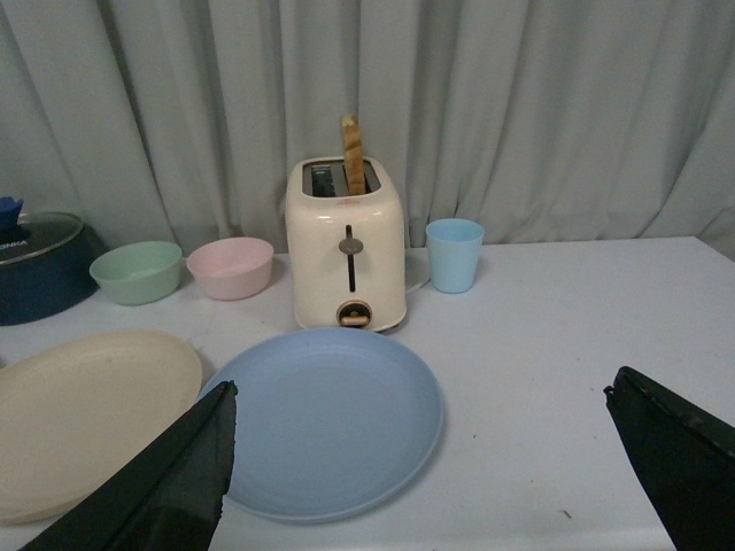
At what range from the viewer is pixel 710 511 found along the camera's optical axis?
0.245 ft

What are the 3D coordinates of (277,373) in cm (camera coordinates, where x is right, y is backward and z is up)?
(-9.6, -48.5, -9.8)

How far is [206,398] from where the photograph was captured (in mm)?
88

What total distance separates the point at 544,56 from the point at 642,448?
614mm

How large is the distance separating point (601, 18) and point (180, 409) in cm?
65.6

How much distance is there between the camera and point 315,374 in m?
0.485

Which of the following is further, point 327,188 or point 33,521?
point 327,188

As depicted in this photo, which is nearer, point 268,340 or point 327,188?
point 268,340

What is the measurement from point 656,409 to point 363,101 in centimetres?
56.9

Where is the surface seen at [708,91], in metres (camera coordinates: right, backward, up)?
(0.467, -0.623, 0.261)

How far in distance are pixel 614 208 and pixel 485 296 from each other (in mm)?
288

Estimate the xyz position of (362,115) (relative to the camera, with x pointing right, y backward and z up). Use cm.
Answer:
(-0.7, -59.9, 21.8)

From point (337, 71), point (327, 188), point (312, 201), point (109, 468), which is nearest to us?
point (109, 468)

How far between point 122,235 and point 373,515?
576mm

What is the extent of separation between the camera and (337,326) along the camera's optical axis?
1.707ft

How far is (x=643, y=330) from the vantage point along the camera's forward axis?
54.6cm

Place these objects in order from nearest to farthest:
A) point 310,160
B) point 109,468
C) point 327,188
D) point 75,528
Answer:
point 75,528, point 109,468, point 327,188, point 310,160

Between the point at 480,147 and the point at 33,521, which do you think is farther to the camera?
the point at 480,147

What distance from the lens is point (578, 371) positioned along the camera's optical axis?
0.486 m

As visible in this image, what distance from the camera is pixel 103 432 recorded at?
42.3 cm

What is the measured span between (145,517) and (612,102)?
717mm

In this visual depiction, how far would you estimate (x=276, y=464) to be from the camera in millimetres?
389

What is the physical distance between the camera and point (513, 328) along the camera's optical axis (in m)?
0.553
